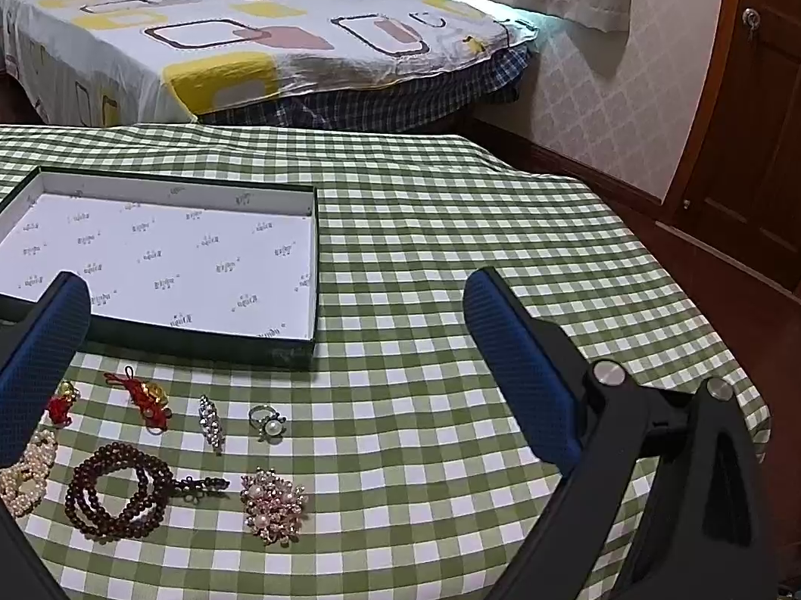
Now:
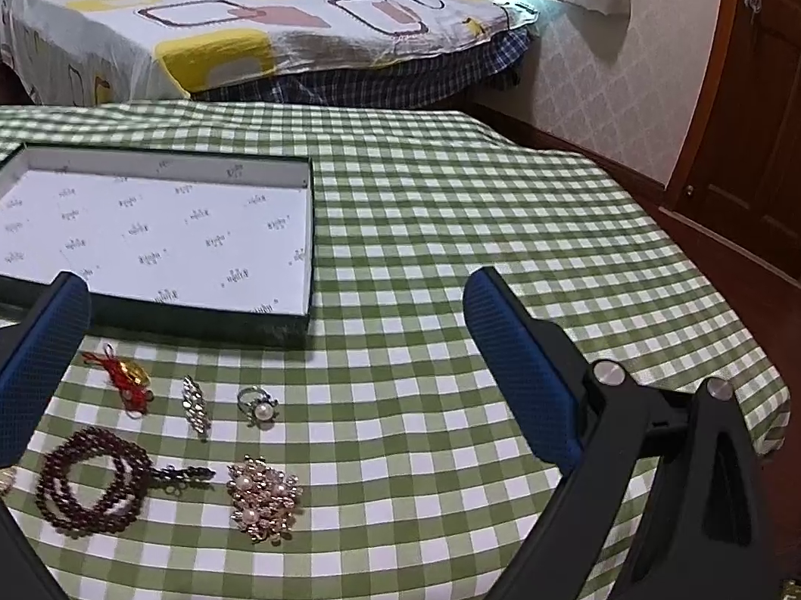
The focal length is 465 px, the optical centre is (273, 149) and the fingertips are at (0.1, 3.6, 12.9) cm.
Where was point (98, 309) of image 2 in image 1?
[115, 332]
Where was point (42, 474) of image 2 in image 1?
[70, 486]
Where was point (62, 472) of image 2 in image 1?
[90, 484]
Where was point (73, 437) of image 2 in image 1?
[98, 452]
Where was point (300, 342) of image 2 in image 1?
[305, 364]
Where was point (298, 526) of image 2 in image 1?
[304, 530]
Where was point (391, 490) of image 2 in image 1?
[388, 498]
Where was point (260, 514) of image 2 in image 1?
[270, 520]
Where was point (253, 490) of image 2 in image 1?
[264, 498]
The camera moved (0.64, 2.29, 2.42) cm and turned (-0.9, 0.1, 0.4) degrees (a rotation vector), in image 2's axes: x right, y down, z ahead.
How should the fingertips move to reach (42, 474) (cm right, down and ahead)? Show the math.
In image 1: (70, 486)
Lens distortion: too large to triangulate
Depth ≈ 19.2 cm
Right of the camera ≈ -13.2 cm
Down from the camera ≈ 18.6 cm
Offset = (right, down, depth) - fingertips = (-13.2, 18.6, 19.2) - (0.1, 3.6, 12.9) = (-13.3, 15.0, 6.3) cm
Between the fingers? no
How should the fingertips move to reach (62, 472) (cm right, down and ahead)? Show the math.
In image 1: (90, 484)
Lens distortion: too large to triangulate
Depth ≈ 19.7 cm
Right of the camera ≈ -12.0 cm
Down from the camera ≈ 18.5 cm
Offset = (right, down, depth) - fingertips = (-12.0, 18.5, 19.7) - (0.1, 3.6, 12.9) = (-12.1, 14.9, 6.8) cm
Between the fingers? no
